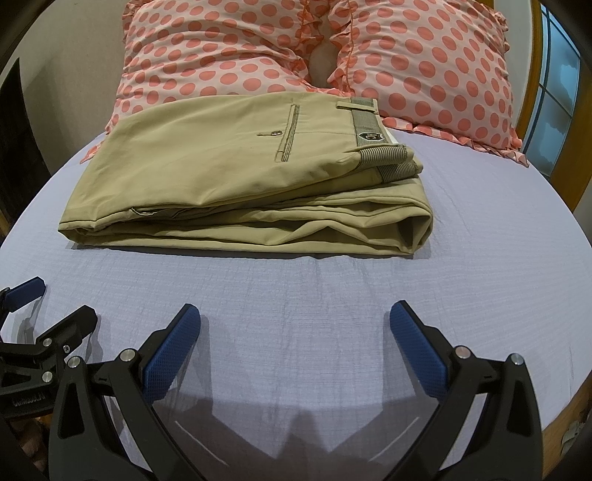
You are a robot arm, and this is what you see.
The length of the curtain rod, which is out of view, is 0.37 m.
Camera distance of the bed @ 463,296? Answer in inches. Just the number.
4.5
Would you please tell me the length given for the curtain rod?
The given length of the curtain rod is 0.37 m.
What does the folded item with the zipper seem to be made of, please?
Woven fabric
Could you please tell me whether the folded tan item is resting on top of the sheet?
Yes, the folded tan item is resting on the sheet.
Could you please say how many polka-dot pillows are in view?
There are two polka-dot pillows in view.
